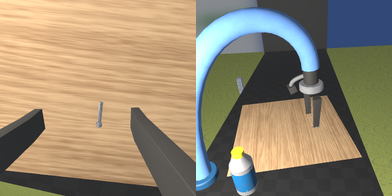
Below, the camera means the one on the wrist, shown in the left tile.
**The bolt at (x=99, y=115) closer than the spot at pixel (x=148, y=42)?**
No

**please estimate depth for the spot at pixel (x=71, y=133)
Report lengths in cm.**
About 19.4 cm

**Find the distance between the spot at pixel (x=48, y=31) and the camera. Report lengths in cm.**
About 15.7 cm

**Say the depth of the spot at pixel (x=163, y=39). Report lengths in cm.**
About 14.9 cm

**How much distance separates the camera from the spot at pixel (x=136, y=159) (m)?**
About 0.199 m

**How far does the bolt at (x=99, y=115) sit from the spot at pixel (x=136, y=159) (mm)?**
About 87 mm

